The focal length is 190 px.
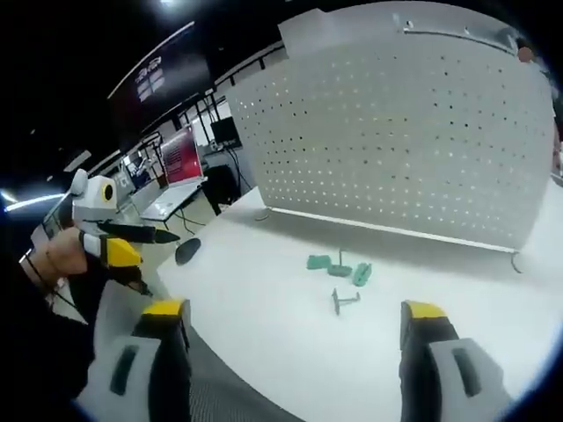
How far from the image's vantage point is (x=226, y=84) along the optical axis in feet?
12.568

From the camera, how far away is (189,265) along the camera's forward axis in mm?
441

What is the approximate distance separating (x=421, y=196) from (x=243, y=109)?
430 millimetres

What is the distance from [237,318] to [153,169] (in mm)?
4990

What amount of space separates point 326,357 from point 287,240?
10.96 inches

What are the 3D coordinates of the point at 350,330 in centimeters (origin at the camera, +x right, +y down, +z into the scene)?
(8.3, 16.4, 22.2)

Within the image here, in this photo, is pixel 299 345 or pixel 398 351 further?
pixel 299 345

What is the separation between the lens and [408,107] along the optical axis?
20.4 centimetres

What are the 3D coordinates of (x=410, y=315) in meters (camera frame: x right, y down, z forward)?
(0.060, 0.051, 0.072)

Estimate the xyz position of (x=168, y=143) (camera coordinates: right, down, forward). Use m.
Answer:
(-0.607, -0.353, 0.711)

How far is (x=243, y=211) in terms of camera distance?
0.612 m

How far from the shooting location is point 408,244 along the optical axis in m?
0.314

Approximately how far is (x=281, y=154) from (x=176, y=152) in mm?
604

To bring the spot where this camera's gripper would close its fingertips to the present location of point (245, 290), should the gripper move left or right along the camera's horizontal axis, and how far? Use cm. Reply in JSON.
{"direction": "left", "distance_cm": 10.2}

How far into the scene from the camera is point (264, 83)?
0.313 m

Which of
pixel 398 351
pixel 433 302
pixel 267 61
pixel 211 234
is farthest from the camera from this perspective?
pixel 267 61

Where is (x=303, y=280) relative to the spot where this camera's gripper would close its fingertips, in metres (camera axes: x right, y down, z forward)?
(0.007, 0.062, 0.196)

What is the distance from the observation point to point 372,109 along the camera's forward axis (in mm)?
241

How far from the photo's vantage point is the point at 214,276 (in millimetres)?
388

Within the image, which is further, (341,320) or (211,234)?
(211,234)

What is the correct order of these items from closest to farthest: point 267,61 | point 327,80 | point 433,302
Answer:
point 433,302 → point 327,80 → point 267,61

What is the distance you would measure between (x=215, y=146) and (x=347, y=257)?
3065mm

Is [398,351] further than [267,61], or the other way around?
[267,61]

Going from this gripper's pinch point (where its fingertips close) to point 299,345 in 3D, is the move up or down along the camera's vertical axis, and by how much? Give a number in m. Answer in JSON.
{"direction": "down", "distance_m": 0.132}

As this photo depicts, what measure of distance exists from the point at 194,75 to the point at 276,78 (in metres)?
0.402

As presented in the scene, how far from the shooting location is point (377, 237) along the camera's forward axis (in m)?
0.357

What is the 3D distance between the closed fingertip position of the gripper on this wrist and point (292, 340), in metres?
0.165
